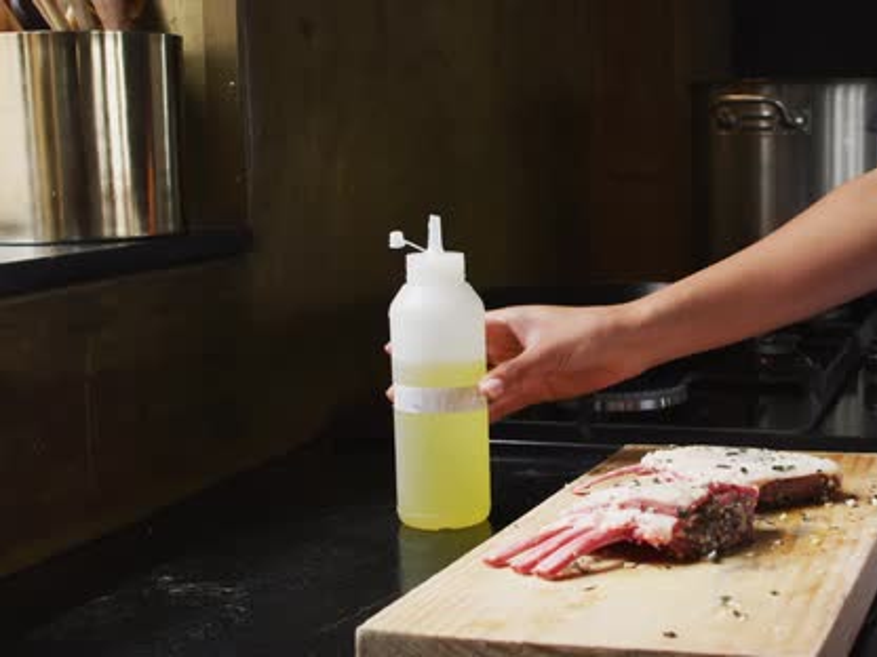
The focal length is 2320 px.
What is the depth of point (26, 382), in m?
1.71
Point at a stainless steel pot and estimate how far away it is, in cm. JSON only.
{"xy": [774, 152], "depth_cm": 275.4}
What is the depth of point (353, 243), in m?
2.18
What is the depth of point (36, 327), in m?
1.72
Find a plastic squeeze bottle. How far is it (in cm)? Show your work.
Pixel: (439, 390)
Endpoints: (431, 217), (445, 527)
Apparent span = √((445 - 431)² + (527 - 217)²) = 310 px
Real span ≈ 23.0 cm
Depth = focal length · real span / apparent span = 2320 · 23.0 / 310 = 172.1 cm
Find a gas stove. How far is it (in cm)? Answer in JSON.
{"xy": [764, 382], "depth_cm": 222.6}
